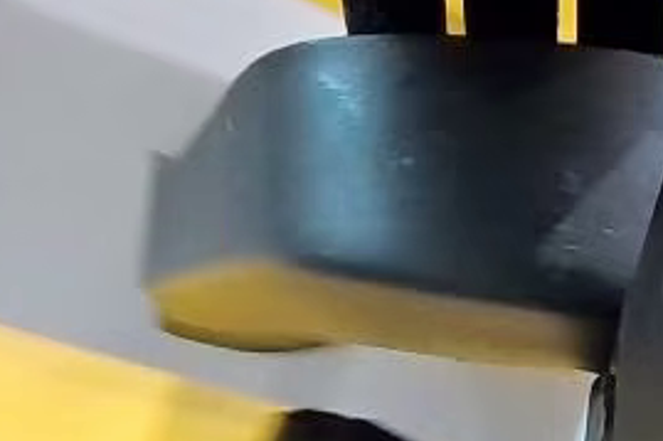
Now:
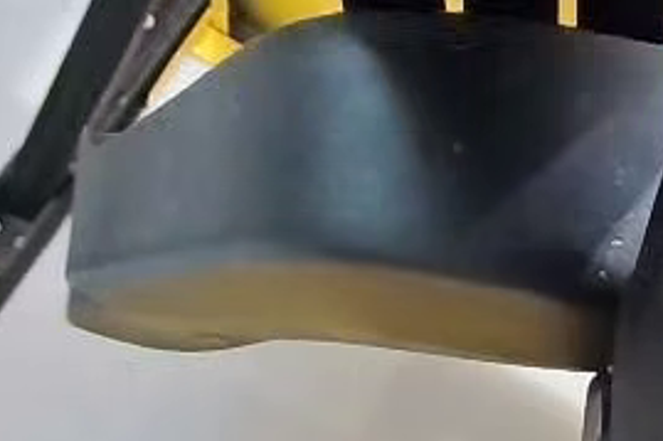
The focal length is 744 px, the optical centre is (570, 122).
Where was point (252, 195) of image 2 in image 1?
moved
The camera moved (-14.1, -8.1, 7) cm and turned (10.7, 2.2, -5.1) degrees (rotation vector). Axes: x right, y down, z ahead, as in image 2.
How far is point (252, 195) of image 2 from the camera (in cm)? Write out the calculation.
Match in image 1: it moved, so can't triangulate
Depth ≈ 9.8 cm
